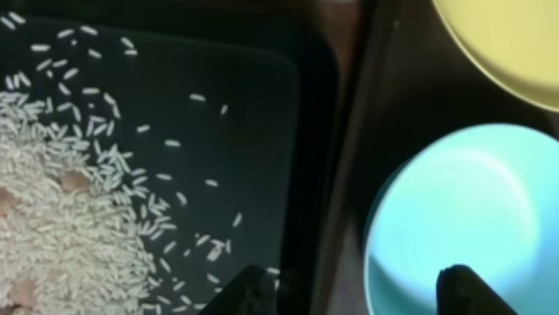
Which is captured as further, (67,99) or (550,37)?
(550,37)

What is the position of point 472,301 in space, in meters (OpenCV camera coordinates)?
(0.028, 0.021, 0.076)

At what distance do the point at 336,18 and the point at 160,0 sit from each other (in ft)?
0.270

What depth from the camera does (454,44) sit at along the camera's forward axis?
0.260 meters

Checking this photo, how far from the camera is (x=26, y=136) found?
0.241 m

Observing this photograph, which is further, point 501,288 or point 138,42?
point 501,288

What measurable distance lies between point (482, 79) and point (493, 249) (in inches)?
3.51

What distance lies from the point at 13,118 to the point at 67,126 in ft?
0.070

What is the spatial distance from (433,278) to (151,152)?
0.151 m

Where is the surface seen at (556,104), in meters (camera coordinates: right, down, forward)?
(0.144, -0.027, 0.254)

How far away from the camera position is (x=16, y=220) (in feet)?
0.786

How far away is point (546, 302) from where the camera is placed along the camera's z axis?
253 millimetres

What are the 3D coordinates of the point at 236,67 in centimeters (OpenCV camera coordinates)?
(-1.9, -4.3, 24.9)

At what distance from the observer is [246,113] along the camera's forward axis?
25.1 cm

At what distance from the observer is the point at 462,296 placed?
80 mm

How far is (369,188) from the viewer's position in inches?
10.25

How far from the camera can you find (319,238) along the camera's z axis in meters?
0.257

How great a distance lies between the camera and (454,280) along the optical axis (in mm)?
86

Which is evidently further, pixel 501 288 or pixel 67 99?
pixel 501 288

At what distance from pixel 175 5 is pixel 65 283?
0.429ft

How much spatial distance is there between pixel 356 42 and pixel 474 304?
0.196 m
